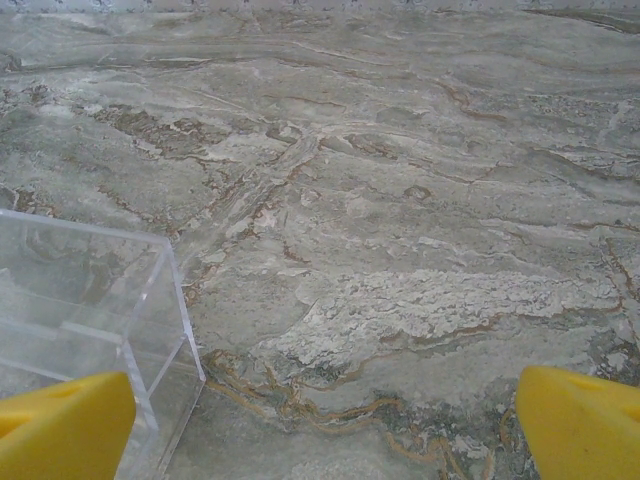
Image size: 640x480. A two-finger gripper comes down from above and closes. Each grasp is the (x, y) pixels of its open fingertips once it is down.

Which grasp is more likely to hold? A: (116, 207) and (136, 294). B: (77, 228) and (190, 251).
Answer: B

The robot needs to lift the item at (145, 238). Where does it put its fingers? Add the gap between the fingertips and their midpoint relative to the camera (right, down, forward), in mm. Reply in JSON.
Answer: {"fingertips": [[74, 237], [181, 257]], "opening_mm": 68, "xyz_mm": [-105, 4, 209]}

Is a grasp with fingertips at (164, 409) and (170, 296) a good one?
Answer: No

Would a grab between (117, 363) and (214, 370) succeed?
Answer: Yes

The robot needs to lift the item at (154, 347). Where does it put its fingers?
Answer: [[109, 349], [227, 345]]

